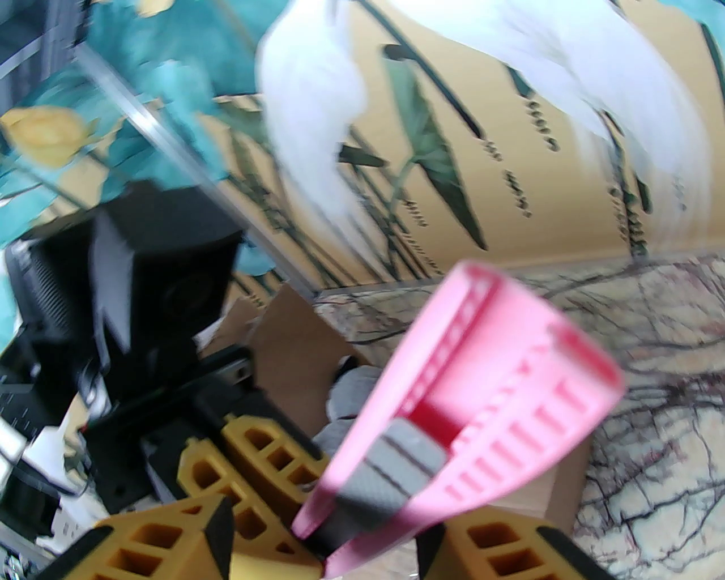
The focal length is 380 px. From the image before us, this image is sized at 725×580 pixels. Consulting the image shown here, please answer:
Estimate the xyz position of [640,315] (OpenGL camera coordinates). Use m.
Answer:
(0.392, -0.028, -0.341)

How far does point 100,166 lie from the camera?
2.329 ft

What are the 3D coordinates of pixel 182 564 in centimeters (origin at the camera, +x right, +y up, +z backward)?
(-2.6, -5.0, -5.1)

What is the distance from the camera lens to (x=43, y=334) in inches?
6.85

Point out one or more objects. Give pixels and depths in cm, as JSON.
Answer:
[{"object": "cutter", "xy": [499, 385], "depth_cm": 5.5}]

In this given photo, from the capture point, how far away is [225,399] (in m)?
0.146

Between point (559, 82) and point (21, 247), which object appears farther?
point (559, 82)

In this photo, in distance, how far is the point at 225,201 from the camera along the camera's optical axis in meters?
0.881

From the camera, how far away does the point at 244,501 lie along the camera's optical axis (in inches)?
4.33

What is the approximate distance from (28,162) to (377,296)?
85.1 centimetres

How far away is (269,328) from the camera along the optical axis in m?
0.492

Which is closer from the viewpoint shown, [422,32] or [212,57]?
[422,32]

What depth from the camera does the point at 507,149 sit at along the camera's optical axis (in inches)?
17.03

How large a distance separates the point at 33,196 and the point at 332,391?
739 mm

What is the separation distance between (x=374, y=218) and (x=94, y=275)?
613 mm

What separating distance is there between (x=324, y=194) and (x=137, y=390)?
2.004 ft

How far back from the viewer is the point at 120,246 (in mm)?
91

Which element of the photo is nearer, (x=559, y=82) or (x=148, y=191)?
(x=148, y=191)
